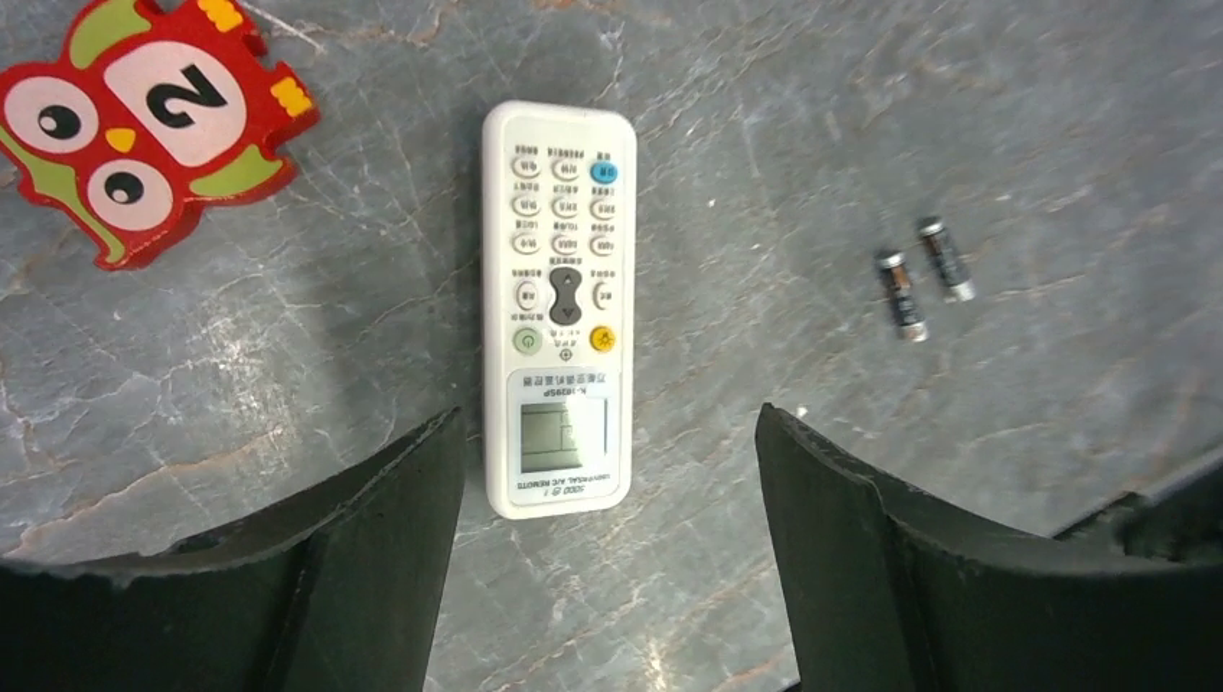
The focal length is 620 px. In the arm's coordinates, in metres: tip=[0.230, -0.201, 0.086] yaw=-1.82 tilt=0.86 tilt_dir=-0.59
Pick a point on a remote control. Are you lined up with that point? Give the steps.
Remote control: at (558, 147)
Spot straight below the gripper: (552, 395)
Error right in the picture ≈ 0.002 m
Error up in the picture ≈ 0.077 m
Picture right, in the arm's axes = (cos(yaw), sin(yaw)) = (cos(-1.82), sin(-1.82)) = (-0.247, -0.969)
Picture up, in the arm's axes = (-sin(yaw), cos(yaw)) = (0.969, -0.247)
Move = error right * picture right + error up * picture up = 0.002 * (-0.247, -0.969) + 0.077 * (0.969, -0.247) = (0.074, -0.021) m
Target = tip + move = (0.230, -0.201) + (0.074, -0.021) = (0.304, -0.222) m
Length of the move = sqrt(0.074^2 + (-0.021)^2) = 0.077 m
Lined up (within 0.02 m)? 0.077 >= 0.02, so no
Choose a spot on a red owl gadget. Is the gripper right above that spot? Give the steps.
Red owl gadget: at (146, 123)
Spot straight below the gripper: (552, 395)
Error right in the picture ≈ -0.106 m
Error up in the picture ≈ 0.075 m
Picture right, in the arm's axes = (cos(yaw), sin(yaw)) = (cos(-1.82), sin(-1.82)) = (-0.247, -0.969)
Picture up, in the arm's axes = (-sin(yaw), cos(yaw)) = (0.969, -0.247)
Move = error right * picture right + error up * picture up = -0.106 * (-0.247, -0.969) + 0.075 * (0.969, -0.247) = (0.099, 0.084) m
Target = tip + move = (0.230, -0.201) + (0.099, 0.084) = (0.329, -0.117) m
Length of the move = sqrt(0.099^2 + 0.084^2) = 0.130 m
Lined up (within 0.02 m)? 0.130 >= 0.02, so no
